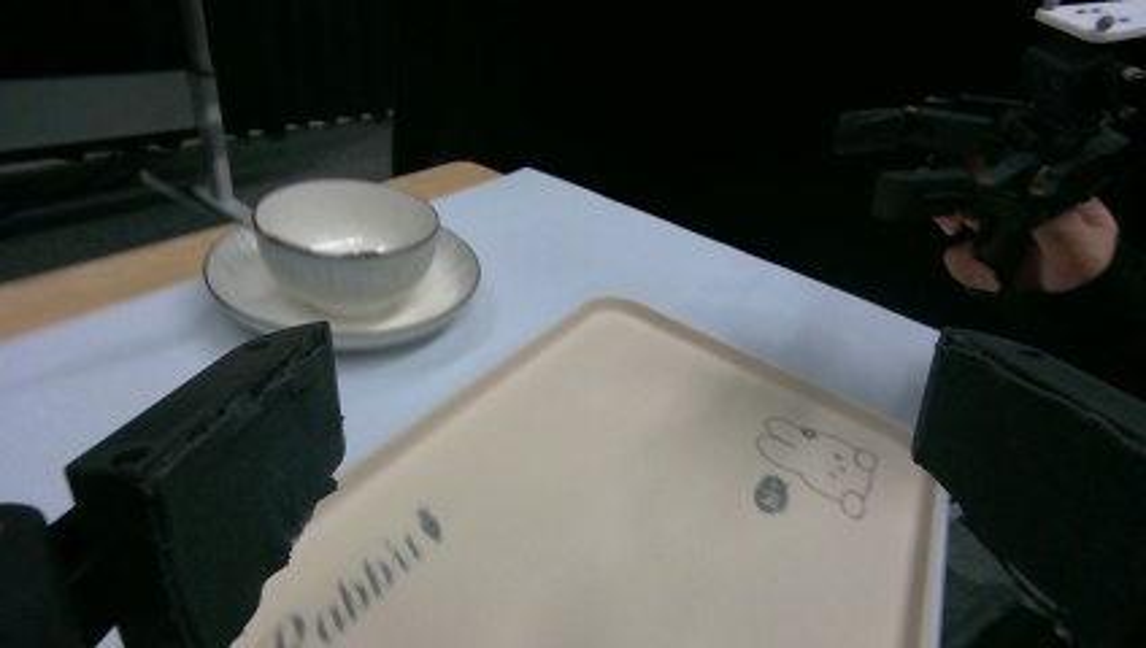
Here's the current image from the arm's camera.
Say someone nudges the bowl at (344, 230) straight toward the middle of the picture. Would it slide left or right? right
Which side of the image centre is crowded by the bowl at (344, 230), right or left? left
